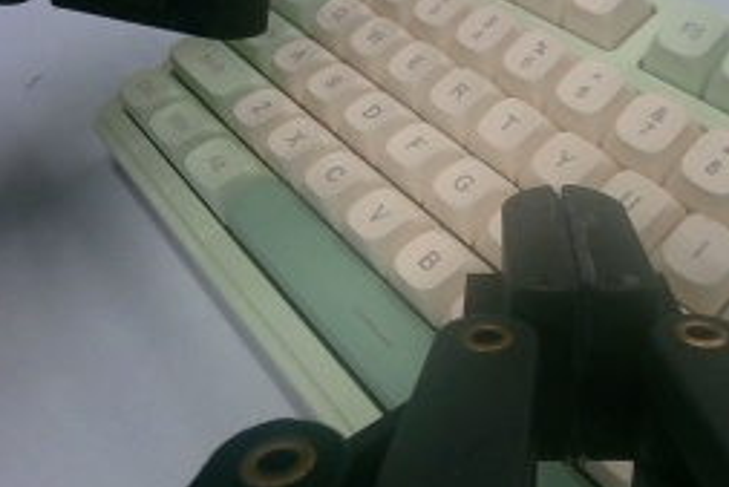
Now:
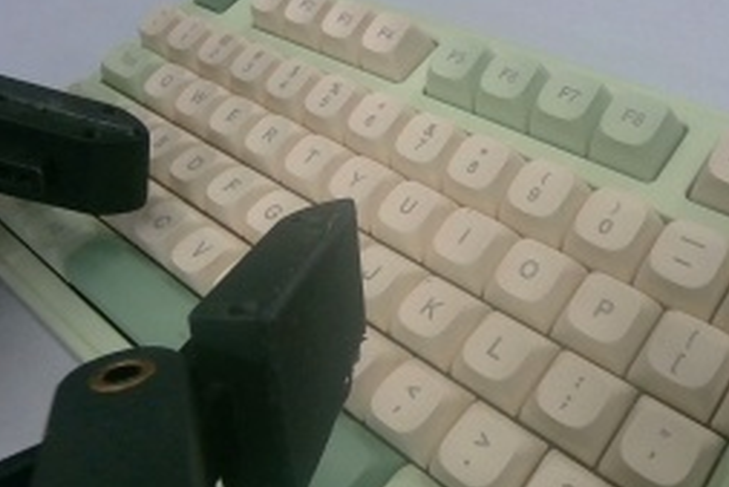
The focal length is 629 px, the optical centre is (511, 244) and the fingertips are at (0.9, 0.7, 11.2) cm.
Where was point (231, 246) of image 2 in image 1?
[412, 215]
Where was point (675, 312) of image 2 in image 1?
out of view
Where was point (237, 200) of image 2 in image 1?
[421, 162]
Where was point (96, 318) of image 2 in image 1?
[253, 268]
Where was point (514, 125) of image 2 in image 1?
out of view
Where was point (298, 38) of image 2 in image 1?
out of view
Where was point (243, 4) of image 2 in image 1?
out of view
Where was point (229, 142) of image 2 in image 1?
[410, 93]
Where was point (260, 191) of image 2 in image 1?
[448, 157]
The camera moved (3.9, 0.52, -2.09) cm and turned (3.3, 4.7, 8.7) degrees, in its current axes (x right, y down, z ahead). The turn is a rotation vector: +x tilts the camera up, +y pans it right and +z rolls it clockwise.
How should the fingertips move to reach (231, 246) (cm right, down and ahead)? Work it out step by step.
Match in image 1: (412, 215)
Lens distortion: small
With the camera's turn undone = (412, 215) rotated by (-3.3, -4.7, -8.7) degrees = (358, 270)
Disparity in x = 358 - 231 = 127 px
Pixels from centre = 358 - 511 = -153 px
Depth = (focal length × move right - pixels from centre × move ahead) / disparity = (629 × 3.9 - (-153) × (-2.09)) / 127 = (2453.1 - 319.77) / 127 = 2133.33 / 127 = 16.8 cm
Right of the camera = (x - centre x) × depth / focal length = (231 - 511) × 16.8 / 629 = -7.5 cm
Down from the camera = (y - centre y) × depth / focal length = (246 - 244) × 16.8 / 629 = 0.1 cm
Offset = (right, down, depth) - fingertips = (-7.5, 0.1, 16.8) - (0.9, 0.7, 11.2) = (-8.4, -0.6, 5.6) cm
Would closing now pinch that exact spot? no
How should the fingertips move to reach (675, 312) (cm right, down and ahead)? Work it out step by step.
Match in image 1: out of view, so can't triangulate
Depth ≈ 12.8 cm
Right of the camera = (x - centre x) × depth / focal length = (675 - 511) × 12.8 / 629 = 3.3 cm
Down from the camera = (y - centre y) × depth / focal length = (312 - 244) × 12.8 / 629 = 1.4 cm
Offset = (right, down, depth) - fingertips = (3.3, 1.4, 12.8) - (0.9, 0.7, 11.2) = (2.4, 0.7, 1.6) cm
Would closing now pinch that exact spot? maybe
